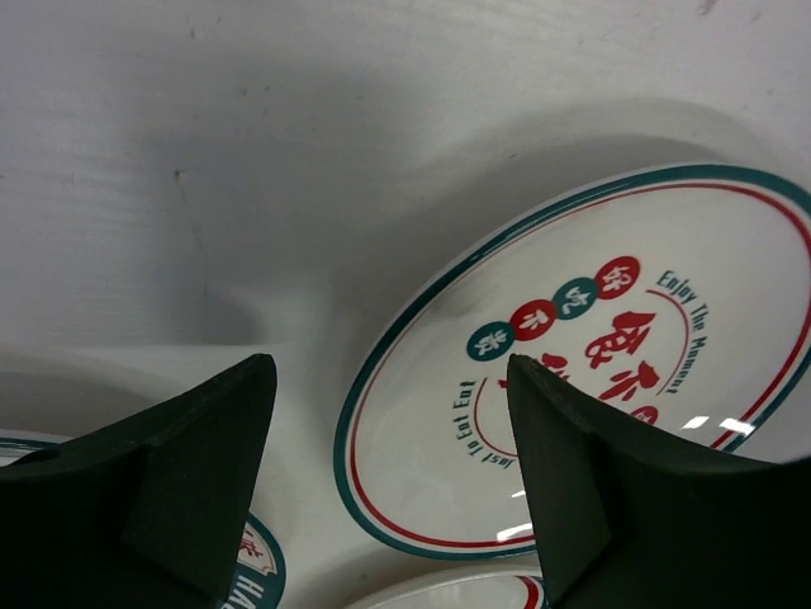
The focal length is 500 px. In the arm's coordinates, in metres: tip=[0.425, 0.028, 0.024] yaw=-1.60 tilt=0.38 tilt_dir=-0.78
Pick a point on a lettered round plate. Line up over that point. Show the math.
Lettered round plate: at (654, 286)
Spot straight below the gripper: (379, 337)
Error right in the image ≈ 0.102 m
Error up in the image ≈ 0.002 m
Image right, in the arm's axes = (cos(yaw), sin(yaw)) = (cos(-1.60), sin(-1.60)) = (-0.029, -1.000)
Image up, in the arm's axes = (-sin(yaw), cos(yaw)) = (1.000, -0.029)
Move = error right · image right + error up · image up = 0.102 · (-0.029, -1.000) + 0.002 · (1.000, -0.029) = (-0.001, -0.102) m
Target = tip + move = (0.425, 0.028) + (-0.001, -0.102) = (0.424, -0.074) m
Distance to move = √((-0.001)² + (-0.102)²) = 0.102 m
Lined up before moving (within 0.02 m)? 0.102 ≥ 0.02, so no
